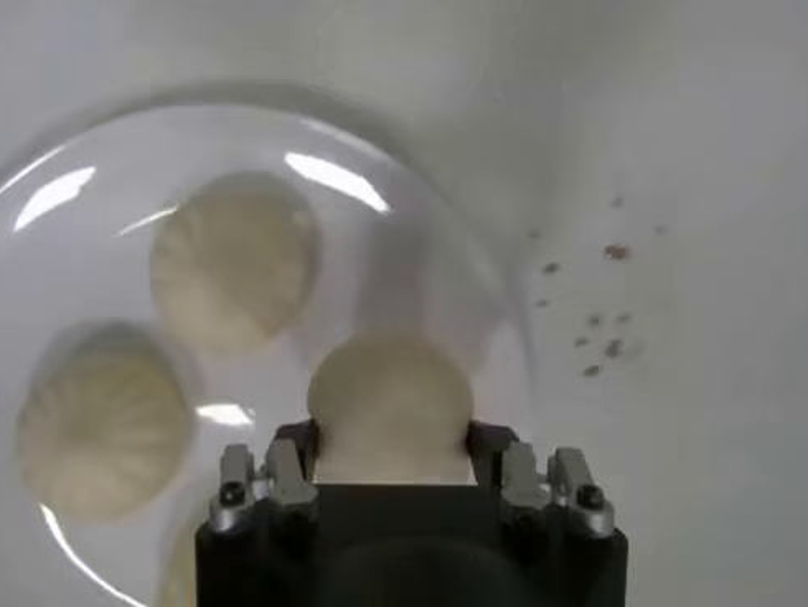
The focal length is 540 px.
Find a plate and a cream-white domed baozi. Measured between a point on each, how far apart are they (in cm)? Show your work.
Plate: pixel (40, 272), depth ≈ 30.7 cm
Cream-white domed baozi: pixel (231, 263), depth ≈ 32.6 cm
Gap in the image plane ≈ 10.5 cm
Depth gap = 32.6 - 30.7 = 1.9 cm
Total distance = sqrt(gap in the image plane^2 + depth gap^2) = sqrt(10.5^2 + 1.9^2) = 10.7 cm
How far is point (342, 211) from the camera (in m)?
0.333
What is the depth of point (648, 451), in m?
0.366
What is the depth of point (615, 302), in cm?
36.2
